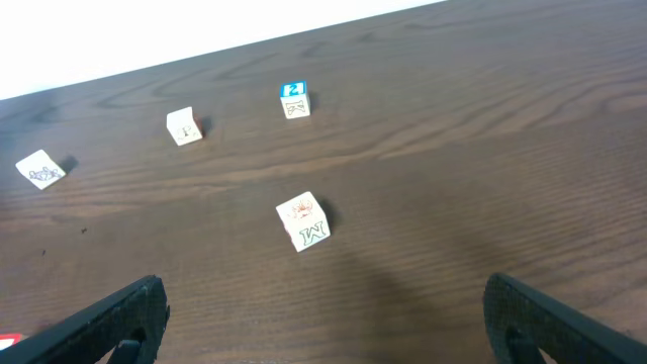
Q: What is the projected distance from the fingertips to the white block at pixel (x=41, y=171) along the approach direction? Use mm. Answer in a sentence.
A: Measured along the approach axis, the fingertips are short of the white block at pixel (x=41, y=171) by 269 millimeters.
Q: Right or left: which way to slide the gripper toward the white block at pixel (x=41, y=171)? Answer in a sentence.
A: From the hand's current position, the white block at pixel (x=41, y=171) is to the left.
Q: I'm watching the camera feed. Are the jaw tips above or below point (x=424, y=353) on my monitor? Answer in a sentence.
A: In the photo, the jaw tips are above point (x=424, y=353).
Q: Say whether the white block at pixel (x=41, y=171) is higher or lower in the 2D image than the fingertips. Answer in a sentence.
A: The white block at pixel (x=41, y=171) is higher in the 2D image.
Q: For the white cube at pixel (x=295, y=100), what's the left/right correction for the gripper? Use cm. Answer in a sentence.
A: Compared with the fingertips, the white cube at pixel (x=295, y=100) sits off to the side by 3.0 centimeters left.
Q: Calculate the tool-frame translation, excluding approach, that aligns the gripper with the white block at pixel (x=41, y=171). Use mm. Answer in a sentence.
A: The alignment correction needed for the white block at pixel (x=41, y=171) in the tool frame is 321 millimeters left and 74 millimeters down.
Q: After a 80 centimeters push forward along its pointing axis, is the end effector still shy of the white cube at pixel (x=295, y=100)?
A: No
